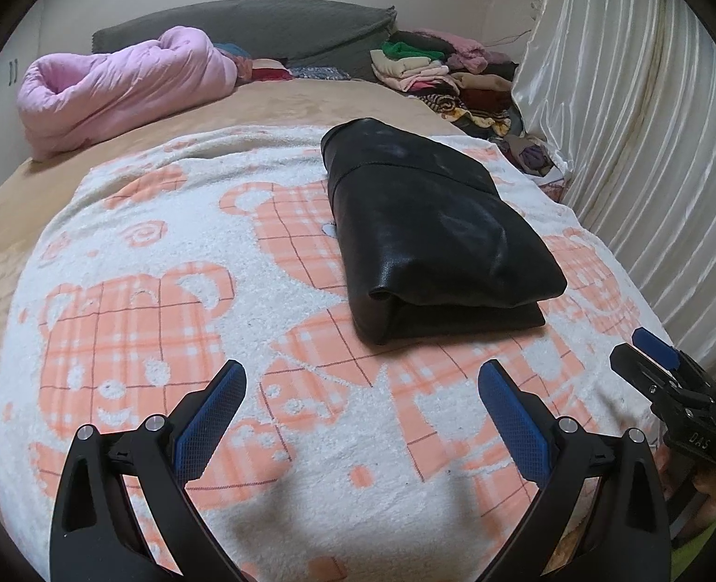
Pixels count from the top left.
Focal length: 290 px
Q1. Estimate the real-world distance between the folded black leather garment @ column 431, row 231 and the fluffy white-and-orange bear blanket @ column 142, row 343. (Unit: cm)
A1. 24.3cm

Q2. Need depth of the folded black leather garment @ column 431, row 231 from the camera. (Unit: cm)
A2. 20.5cm

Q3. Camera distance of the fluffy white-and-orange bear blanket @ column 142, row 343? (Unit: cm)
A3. 18.1cm

